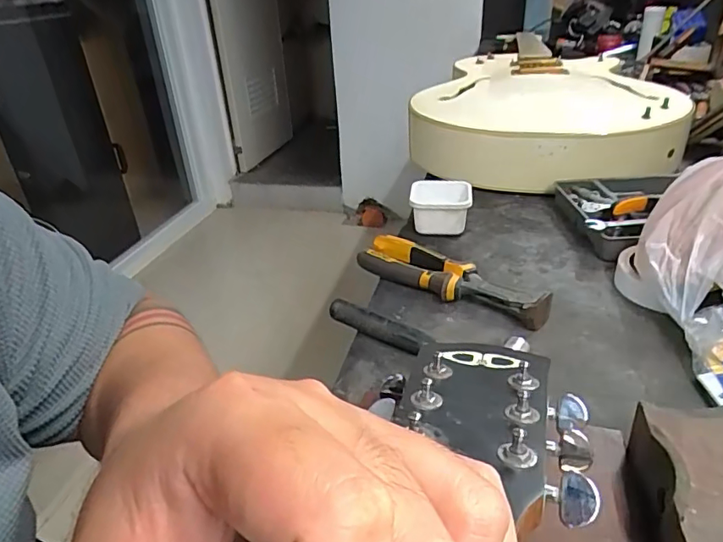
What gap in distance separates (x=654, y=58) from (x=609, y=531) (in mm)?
1137

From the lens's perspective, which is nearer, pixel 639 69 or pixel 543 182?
pixel 543 182

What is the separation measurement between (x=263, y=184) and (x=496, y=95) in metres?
2.094

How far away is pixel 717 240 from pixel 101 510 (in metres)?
0.455

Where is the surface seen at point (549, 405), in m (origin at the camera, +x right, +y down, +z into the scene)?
(0.103, 0.073, 0.285)

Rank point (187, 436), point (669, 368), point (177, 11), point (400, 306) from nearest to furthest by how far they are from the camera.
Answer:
point (187, 436), point (669, 368), point (400, 306), point (177, 11)

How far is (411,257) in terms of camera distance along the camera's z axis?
22.53 inches

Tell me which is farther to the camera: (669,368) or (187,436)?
(669,368)

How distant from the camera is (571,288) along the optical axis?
0.523m

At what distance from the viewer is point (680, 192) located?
1.558 feet

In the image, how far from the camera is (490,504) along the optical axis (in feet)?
0.424

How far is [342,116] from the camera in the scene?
2.583m

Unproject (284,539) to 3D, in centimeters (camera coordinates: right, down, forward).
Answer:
(-1.5, 5.3, 10.4)

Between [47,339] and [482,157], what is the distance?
24.43 inches

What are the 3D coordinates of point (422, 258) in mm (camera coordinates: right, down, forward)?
(65, -13, 563)

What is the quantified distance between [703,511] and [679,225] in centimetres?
28.3

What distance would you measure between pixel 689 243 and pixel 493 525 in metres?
0.399

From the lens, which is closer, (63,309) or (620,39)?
(63,309)

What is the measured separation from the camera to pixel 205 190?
2735 mm

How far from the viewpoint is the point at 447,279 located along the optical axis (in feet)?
1.676

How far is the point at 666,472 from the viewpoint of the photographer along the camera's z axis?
0.913ft

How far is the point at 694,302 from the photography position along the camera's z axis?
41.7 cm

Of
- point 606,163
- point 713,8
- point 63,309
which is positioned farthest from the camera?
point 713,8
